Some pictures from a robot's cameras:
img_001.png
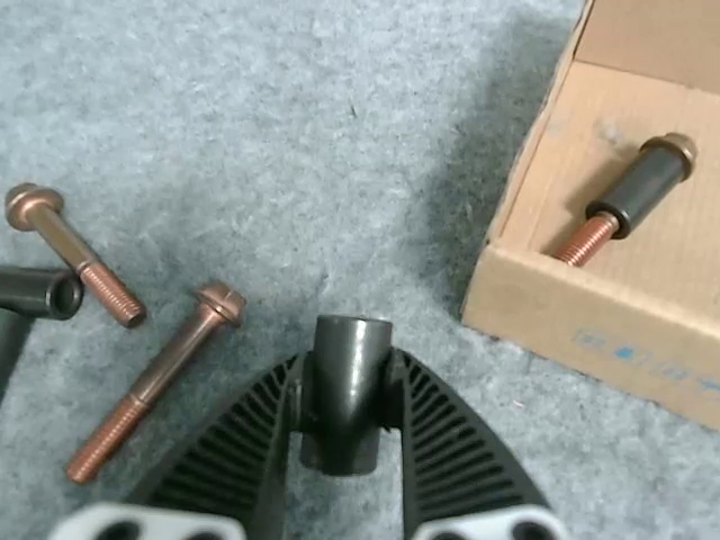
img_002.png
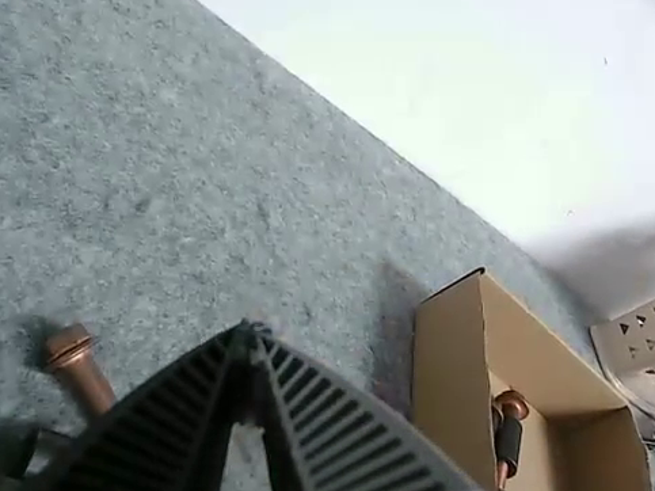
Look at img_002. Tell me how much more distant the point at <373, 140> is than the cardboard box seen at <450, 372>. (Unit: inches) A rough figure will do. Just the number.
6
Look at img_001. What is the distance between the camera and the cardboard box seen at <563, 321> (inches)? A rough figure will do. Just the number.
6
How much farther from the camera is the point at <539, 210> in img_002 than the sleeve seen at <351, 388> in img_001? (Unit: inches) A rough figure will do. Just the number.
17
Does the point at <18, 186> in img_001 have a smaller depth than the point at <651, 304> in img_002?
Yes.
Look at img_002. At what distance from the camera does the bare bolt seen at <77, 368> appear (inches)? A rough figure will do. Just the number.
7
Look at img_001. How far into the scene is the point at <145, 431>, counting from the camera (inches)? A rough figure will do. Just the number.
6
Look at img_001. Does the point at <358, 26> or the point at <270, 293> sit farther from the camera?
point at <358, 26>
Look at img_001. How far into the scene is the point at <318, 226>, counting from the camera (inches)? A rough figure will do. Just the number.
8
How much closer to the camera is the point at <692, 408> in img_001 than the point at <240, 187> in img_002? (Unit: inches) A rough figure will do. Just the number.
7
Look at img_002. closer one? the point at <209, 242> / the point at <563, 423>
point at <209, 242>
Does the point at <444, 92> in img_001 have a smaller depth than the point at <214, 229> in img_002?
Yes.
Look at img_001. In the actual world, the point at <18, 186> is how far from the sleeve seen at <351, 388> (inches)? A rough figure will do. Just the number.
6
